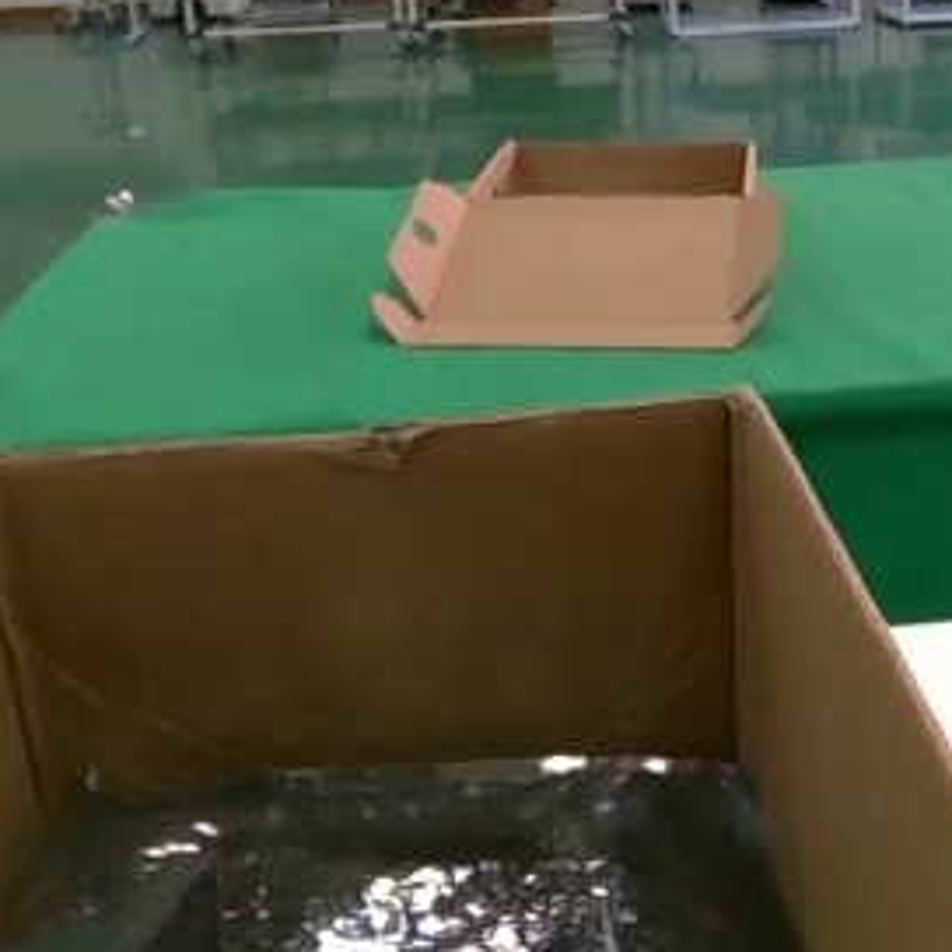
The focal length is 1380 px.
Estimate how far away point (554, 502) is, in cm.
43.4
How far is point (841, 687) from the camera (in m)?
0.329
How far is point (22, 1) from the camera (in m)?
7.097
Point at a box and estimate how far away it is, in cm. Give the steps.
Location: (582, 246)
Edges: (394, 242), (779, 248)
Size in pixels = √((779 - 394)² + (248 - 242)²) = 385 px
Real size ≈ 29.6 cm
Distance = focal length × real size / size in pixels = 1380 × 29.6 / 385 = 106.1 cm
